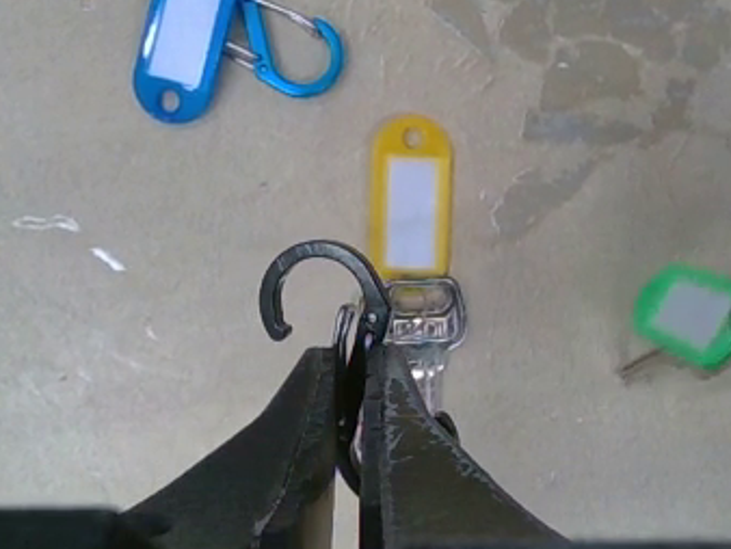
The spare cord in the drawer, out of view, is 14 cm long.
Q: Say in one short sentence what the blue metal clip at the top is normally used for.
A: It is used to clip items such as keys onto a loop, bag or ring.
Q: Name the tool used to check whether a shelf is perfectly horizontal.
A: A spirit level
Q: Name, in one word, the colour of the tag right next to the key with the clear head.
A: Yellow
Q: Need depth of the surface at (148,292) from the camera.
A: That's 0.229 metres.
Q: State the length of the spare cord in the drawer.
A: 14 cm
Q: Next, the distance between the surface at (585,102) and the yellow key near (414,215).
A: Around 0.058 metres, point to point.
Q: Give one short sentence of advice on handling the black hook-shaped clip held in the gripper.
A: Grip it firmly by its solid frame so it doesn't twist or slip.
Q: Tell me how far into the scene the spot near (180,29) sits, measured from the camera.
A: It's roughly 0.221 metres from the lens.
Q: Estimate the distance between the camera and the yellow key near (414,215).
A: It's 0.229 metres away.
